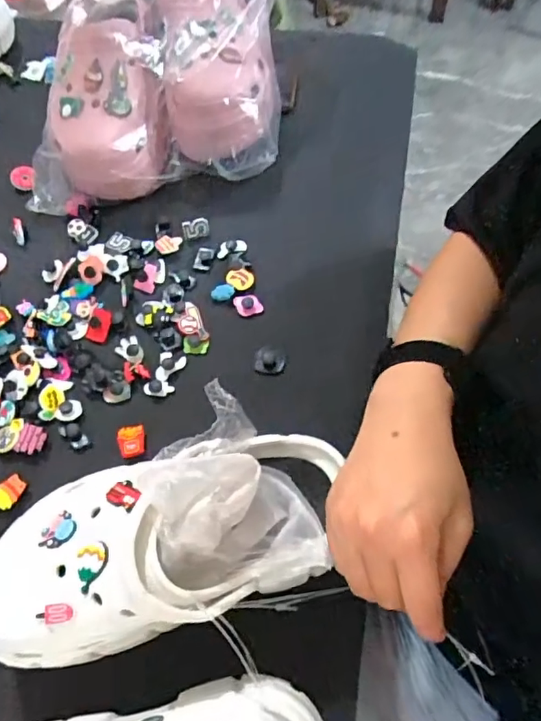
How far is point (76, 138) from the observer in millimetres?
498

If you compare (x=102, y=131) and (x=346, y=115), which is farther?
(x=346, y=115)

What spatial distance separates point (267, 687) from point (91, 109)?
50.7 centimetres

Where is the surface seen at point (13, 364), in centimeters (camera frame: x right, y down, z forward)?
(-23.0, 0.4, 45.9)

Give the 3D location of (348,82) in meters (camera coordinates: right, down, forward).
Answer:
(0.096, -0.343, 0.634)

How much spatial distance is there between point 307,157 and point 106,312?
28.3 cm

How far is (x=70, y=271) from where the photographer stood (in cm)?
50.7

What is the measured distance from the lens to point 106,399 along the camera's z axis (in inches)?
17.53

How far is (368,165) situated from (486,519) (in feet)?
1.290

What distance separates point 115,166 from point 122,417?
243mm

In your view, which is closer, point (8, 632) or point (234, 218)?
point (8, 632)

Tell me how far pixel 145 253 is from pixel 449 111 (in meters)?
1.486

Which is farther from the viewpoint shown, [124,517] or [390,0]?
[390,0]

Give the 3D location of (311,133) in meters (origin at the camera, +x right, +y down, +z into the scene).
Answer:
(0.047, -0.261, 0.591)

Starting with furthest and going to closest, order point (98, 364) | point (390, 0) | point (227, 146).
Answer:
point (390, 0)
point (227, 146)
point (98, 364)

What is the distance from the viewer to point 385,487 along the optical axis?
28.8 cm

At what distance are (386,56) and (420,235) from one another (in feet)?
2.960

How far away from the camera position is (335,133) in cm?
60.3

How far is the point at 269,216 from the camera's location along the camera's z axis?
1.804 ft

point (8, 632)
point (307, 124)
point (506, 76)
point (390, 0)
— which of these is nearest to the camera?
point (8, 632)

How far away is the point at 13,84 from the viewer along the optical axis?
2.138ft

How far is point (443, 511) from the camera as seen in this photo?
0.279 m

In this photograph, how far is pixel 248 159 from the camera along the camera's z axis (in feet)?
1.709
